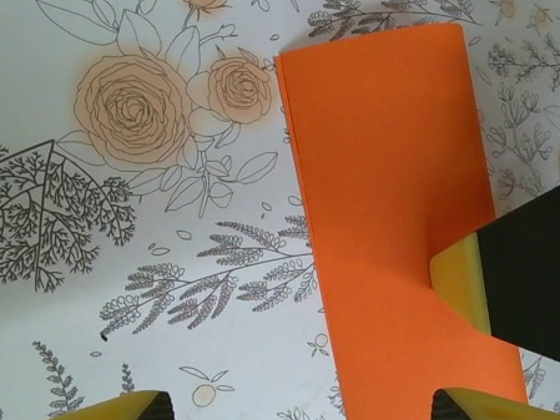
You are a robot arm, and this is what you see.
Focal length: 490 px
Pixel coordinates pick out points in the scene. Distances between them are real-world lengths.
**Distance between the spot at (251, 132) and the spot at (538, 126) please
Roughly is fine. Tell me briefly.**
Just about 0.18 m.

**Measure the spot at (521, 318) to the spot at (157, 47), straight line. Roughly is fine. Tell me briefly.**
Roughly 0.16 m.

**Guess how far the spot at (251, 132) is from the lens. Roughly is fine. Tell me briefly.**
It's about 0.19 m away.

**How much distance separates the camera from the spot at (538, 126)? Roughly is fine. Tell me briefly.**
0.28 m or so.

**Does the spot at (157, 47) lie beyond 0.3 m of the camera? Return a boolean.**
False

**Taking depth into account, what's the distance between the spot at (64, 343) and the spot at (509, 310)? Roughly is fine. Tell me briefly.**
It comes to 0.14 m.

